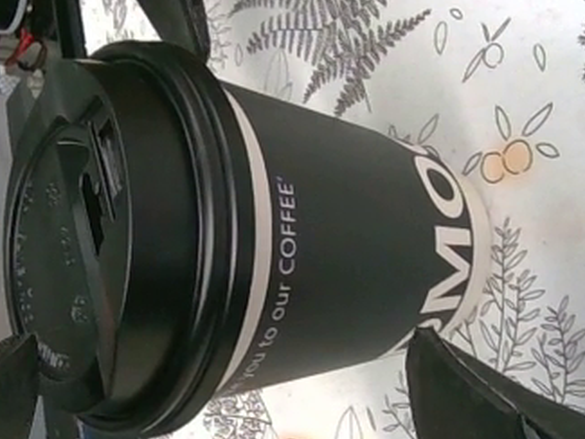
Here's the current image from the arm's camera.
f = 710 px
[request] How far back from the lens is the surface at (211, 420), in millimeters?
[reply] Around 309 millimeters.
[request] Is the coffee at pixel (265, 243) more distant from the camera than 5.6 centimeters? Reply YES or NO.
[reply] YES.
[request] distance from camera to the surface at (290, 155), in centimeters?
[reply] The depth is 15.2 centimeters.
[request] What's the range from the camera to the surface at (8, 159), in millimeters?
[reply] That's 524 millimeters.
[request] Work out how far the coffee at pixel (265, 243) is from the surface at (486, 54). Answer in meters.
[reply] Close to 0.112 meters.
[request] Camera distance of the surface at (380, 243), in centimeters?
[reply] The surface at (380, 243) sits about 16.9 centimeters away.
